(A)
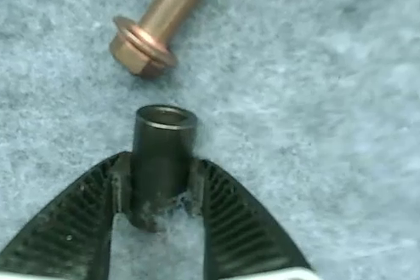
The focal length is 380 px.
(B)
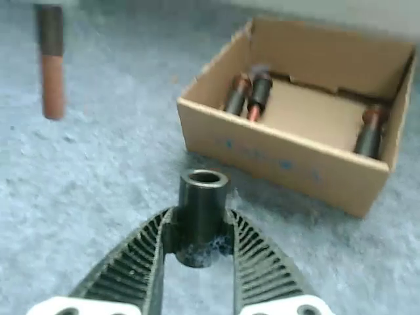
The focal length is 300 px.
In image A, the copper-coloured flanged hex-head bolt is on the left.
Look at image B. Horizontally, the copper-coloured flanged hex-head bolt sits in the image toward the right.
